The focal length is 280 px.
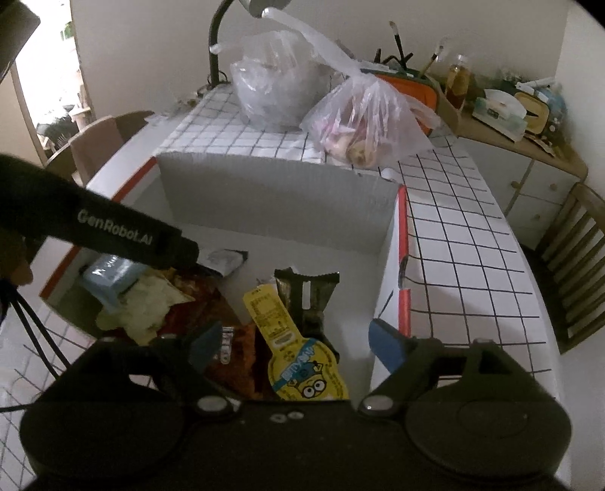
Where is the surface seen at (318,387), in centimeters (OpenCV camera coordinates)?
(1.7, 10.0, 19.7)

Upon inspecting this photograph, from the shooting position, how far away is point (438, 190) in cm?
42.3

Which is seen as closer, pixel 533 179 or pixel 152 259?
pixel 152 259

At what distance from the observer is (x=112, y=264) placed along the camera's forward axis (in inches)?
7.89

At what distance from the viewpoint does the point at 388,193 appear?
0.256 meters

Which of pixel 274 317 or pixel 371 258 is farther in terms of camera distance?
pixel 371 258

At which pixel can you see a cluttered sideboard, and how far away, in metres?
[522, 125], 0.536 metres

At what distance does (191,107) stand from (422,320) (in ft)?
2.433

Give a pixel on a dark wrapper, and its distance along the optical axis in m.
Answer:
[306, 291], 0.227 m

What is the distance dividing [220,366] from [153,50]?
1021mm

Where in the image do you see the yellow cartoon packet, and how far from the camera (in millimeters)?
(298,354), 204 millimeters

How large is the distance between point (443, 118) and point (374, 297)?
59.1 cm

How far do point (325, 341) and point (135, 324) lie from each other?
0.509 feet

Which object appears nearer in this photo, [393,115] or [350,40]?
[393,115]

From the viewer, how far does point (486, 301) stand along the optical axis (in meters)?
0.285

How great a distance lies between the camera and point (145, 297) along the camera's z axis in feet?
0.676

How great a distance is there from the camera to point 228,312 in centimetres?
23.0

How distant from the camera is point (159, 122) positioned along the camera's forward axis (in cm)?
60.6

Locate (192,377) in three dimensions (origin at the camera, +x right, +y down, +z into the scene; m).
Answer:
(-0.027, 0.032, 0.065)

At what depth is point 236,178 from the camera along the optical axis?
0.291 meters
